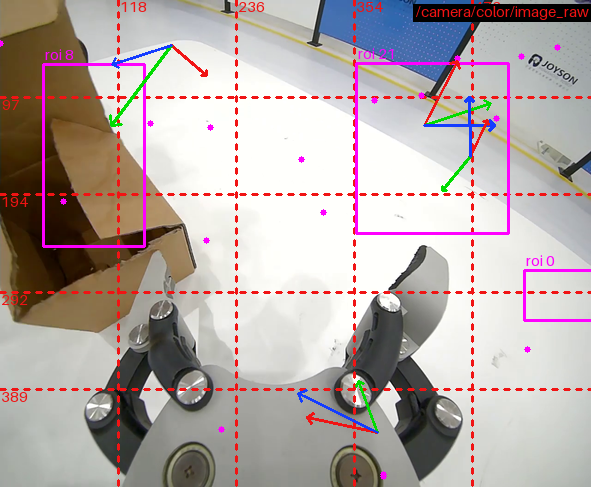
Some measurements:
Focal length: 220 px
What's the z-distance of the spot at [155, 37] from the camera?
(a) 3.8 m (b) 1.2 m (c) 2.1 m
c
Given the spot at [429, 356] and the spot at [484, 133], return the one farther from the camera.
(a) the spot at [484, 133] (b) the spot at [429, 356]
a
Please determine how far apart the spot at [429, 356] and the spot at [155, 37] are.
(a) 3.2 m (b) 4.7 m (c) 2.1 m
a
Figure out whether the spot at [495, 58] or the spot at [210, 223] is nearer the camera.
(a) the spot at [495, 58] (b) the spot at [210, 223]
b
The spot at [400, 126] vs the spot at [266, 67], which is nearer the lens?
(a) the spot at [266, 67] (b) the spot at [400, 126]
b
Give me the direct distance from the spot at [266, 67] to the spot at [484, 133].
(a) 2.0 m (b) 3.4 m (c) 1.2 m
a
